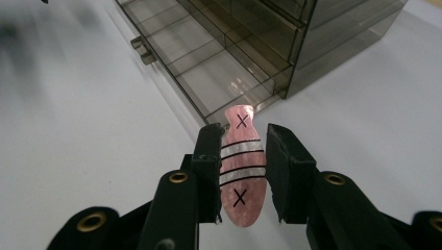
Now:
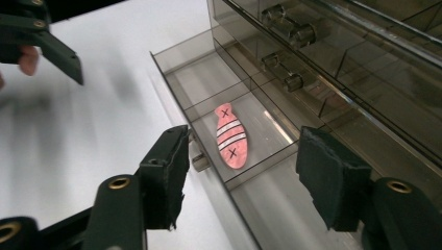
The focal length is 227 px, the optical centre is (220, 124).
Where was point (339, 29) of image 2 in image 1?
out of view
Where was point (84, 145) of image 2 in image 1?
[54, 60]
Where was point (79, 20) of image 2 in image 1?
out of view
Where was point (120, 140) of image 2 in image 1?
[84, 54]
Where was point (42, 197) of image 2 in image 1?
[22, 96]
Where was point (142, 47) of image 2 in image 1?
out of view
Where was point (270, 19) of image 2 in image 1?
out of view
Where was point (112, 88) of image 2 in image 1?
[74, 18]
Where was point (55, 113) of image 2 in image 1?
[23, 39]
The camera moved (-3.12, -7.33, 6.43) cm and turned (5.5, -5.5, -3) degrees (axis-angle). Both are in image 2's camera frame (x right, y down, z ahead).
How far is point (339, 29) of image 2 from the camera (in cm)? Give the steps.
Match in image 1: out of view, so can't triangulate
Estimated depth ~ 10.5 cm
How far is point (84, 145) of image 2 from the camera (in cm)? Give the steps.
Match in image 1: (54, 60)
Lens distortion: small
Corrected for the turn = (54, 60) rotated by (-5.5, 5.5, 3) degrees = (91, 79)
Parallax in y = 79 - 145 = -66 px
Pixels from centre = 79 - 124 = -45 px
Depth = (focal length * move down - pixels from centre * move ahead) / parallax = (227 * (-7.33) - (-45) * 6.43) / (-66) = (-1663.91 - (-289.35)) / (-66) = -1374.56 / (-66) = 20.8 cm
